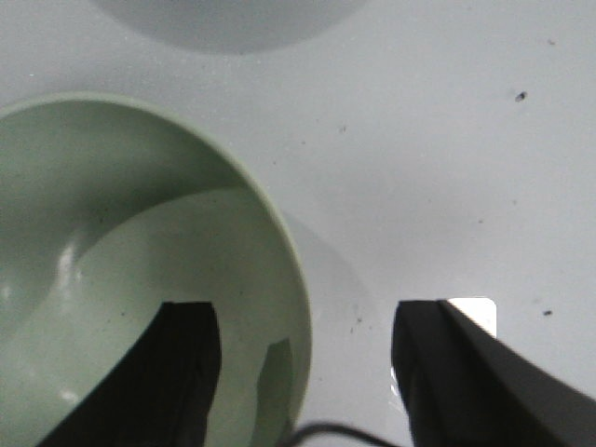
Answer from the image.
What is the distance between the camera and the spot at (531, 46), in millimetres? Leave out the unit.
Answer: 177
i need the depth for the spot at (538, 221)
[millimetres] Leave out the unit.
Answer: 179
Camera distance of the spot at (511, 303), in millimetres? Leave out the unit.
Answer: 181
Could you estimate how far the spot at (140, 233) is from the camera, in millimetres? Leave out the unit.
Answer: 194
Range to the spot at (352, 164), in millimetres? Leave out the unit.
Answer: 185
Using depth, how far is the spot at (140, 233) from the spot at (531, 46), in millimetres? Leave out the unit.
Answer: 172
